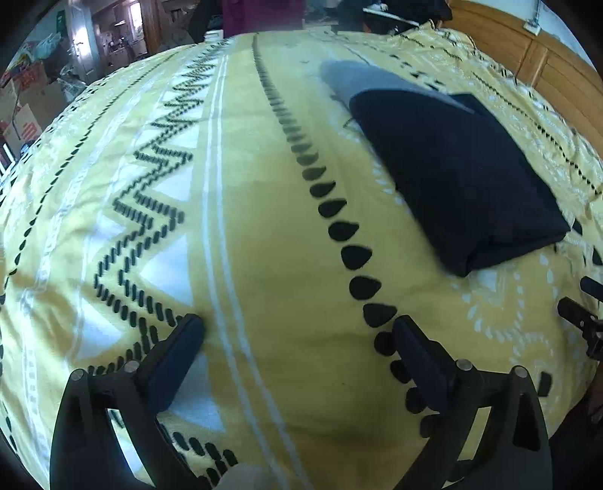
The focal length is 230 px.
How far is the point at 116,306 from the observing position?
0.319 ft

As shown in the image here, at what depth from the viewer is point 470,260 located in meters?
0.11

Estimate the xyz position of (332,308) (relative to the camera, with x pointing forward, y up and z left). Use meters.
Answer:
(0.109, -0.028, -0.016)

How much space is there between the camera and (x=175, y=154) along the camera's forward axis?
171 mm

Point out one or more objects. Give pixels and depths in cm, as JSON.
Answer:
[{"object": "bed", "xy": [264, 234], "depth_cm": 12.9}]

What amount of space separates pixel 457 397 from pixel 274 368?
0.07 metres

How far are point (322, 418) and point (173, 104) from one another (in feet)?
1.19

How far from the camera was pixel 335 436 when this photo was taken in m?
0.08

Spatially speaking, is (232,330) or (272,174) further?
(272,174)

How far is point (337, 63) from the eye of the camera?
27.6 centimetres

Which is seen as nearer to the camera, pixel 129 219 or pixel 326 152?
pixel 129 219

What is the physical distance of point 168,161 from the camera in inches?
6.50

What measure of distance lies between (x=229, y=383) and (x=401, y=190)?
0.16 metres

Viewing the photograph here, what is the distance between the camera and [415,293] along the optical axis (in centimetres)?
11.5

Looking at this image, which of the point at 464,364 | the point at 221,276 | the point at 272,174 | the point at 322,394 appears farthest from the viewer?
the point at 272,174

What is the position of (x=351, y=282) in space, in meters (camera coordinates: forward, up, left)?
(0.117, -0.016, -0.026)

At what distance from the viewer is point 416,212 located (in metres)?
0.14

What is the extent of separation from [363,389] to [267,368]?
4.5cm
